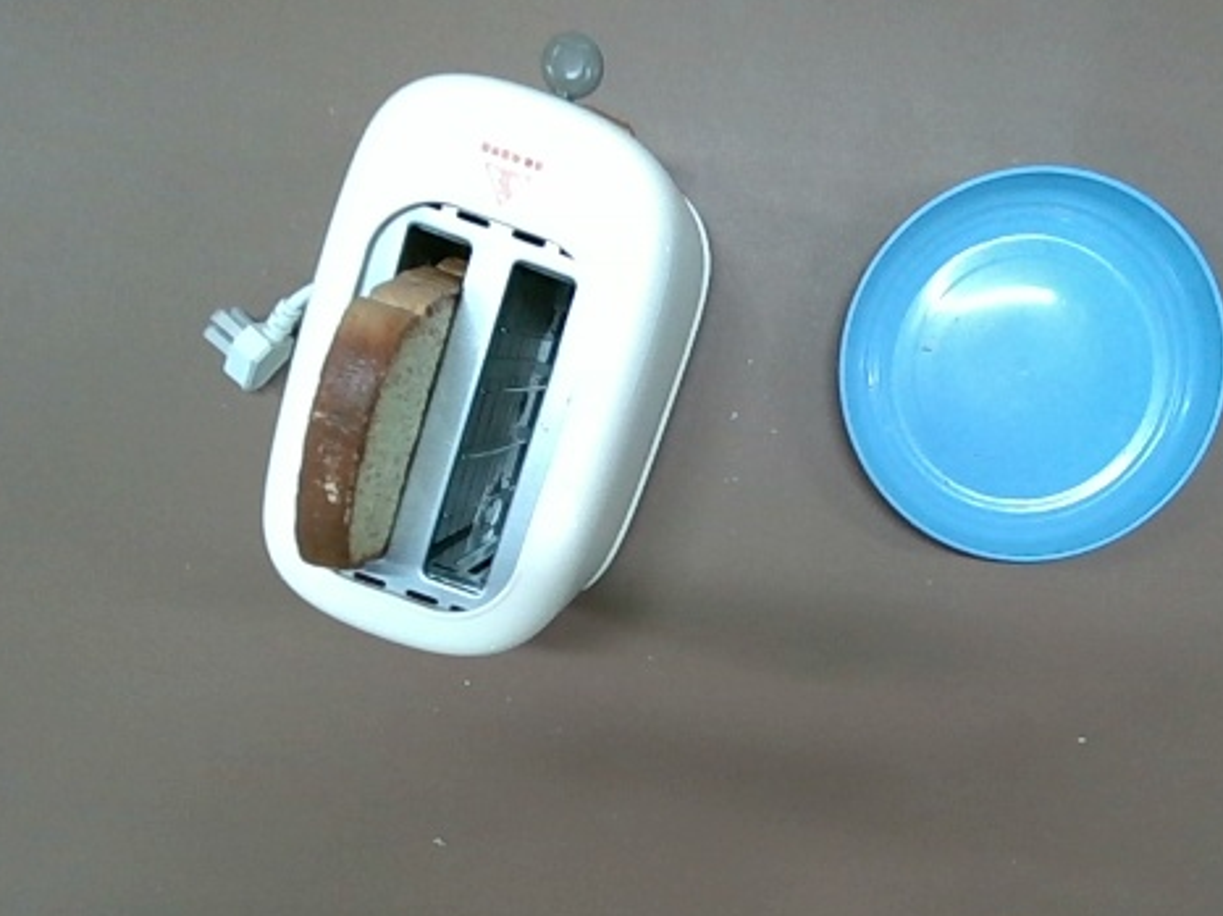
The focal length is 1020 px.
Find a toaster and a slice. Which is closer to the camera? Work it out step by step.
Toaster: at (499, 177), depth ≈ 37.3 cm
Slice: at (389, 339), depth ≈ 33.2 cm
Depths: 33.2 < 37.3
Answer: slice
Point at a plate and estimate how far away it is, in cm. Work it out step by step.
Pixel: (1037, 347)
Endpoints: (1035, 169), (1035, 560)
Apparent size = 560 − 169 = 391 px
Actual size ≈ 19.8 cm
Distance = focal length × actual size ÷ apparent size = 1020 × 19.8 ÷ 391 = 51.7 cm
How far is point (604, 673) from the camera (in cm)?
58.0
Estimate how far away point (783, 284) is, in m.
0.535
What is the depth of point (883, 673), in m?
0.577
